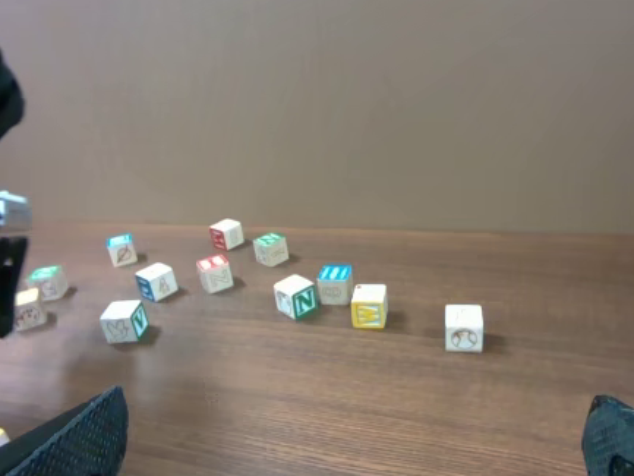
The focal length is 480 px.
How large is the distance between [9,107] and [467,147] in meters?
0.465

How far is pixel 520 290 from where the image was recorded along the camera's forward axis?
0.465 meters

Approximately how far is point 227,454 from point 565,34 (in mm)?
519

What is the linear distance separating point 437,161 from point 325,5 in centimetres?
22.9

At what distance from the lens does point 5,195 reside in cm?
43.5

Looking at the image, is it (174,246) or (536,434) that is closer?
(536,434)

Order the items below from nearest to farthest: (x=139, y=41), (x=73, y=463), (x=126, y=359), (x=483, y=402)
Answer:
(x=73, y=463) < (x=483, y=402) < (x=126, y=359) < (x=139, y=41)

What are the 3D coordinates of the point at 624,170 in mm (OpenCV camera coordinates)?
(358, -79, 524)

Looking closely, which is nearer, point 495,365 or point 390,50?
point 495,365

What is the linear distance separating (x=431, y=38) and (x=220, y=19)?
0.265 m

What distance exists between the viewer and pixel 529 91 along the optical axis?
0.524 meters

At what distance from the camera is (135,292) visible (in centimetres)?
56.9

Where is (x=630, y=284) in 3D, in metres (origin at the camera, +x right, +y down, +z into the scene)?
(0.315, 0.047, 0.450)

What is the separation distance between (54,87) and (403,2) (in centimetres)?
52.6

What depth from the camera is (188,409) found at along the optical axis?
1.227ft

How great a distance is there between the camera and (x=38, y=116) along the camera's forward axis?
0.766 meters

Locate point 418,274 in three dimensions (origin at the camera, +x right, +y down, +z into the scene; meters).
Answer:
(0.114, 0.041, 0.524)

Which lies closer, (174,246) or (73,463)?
(73,463)

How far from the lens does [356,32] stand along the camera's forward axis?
1.838ft

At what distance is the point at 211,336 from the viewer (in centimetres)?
46.4

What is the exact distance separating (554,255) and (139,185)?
1.975ft

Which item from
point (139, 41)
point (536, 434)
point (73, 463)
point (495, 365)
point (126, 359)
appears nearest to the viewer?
point (73, 463)

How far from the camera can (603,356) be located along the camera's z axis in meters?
0.362
